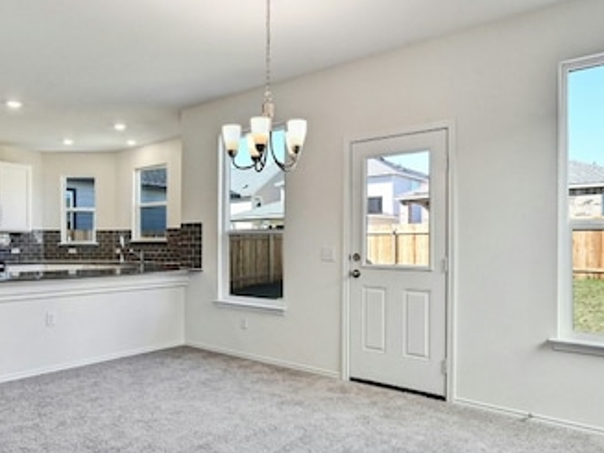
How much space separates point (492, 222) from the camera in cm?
362

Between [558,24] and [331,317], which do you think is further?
[331,317]

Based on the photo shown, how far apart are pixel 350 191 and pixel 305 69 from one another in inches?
45.0

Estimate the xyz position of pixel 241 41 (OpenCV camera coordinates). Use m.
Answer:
(-0.48, -1.38, 3.76)

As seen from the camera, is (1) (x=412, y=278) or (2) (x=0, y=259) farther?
(2) (x=0, y=259)

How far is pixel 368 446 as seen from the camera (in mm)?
2896

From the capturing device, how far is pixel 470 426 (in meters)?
3.30

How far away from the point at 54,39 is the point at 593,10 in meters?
3.64

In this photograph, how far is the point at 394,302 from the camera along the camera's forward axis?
4029mm

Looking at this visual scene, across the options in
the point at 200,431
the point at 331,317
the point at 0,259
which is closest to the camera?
the point at 200,431

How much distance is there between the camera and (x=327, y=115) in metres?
4.45

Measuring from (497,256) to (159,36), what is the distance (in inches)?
113

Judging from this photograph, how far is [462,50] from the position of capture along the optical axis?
3777 millimetres

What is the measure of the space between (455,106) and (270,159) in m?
1.84

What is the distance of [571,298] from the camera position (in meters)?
3.37

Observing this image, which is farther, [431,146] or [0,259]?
[0,259]

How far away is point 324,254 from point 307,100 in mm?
1392

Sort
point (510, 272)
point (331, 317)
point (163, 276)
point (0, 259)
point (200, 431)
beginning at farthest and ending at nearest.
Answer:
1. point (0, 259)
2. point (163, 276)
3. point (331, 317)
4. point (510, 272)
5. point (200, 431)

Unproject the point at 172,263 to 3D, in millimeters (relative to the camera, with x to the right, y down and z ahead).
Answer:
(-1775, 504, 6560)

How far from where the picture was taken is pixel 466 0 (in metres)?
3.30

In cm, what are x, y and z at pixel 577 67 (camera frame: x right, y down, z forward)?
(171, -100, 341)

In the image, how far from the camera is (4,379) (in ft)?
12.6

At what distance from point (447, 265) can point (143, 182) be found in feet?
17.2
